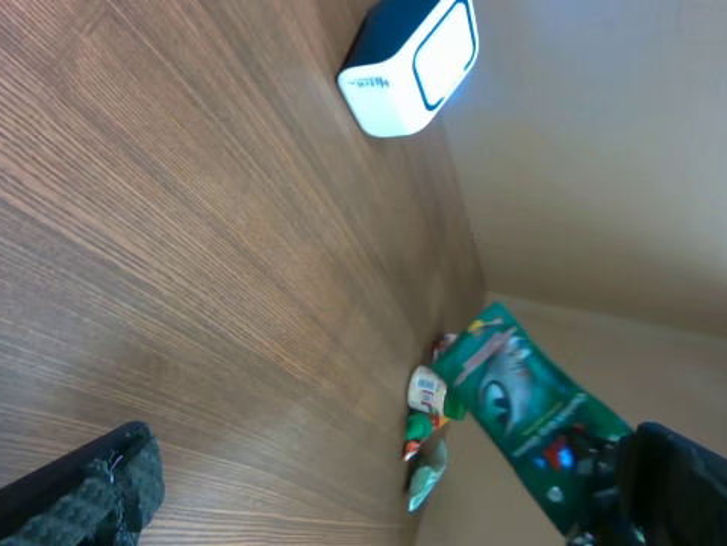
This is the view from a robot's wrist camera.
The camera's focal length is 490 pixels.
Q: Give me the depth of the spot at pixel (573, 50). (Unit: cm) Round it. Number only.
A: 48
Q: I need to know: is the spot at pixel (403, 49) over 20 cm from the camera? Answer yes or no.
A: Yes
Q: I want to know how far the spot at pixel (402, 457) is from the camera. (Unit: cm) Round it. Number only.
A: 76
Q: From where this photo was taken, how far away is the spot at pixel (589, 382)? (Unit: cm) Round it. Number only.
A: 94
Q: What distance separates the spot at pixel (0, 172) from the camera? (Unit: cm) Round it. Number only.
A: 22
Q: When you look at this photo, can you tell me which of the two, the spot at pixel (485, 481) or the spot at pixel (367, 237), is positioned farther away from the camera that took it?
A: spot at pixel (485, 481)
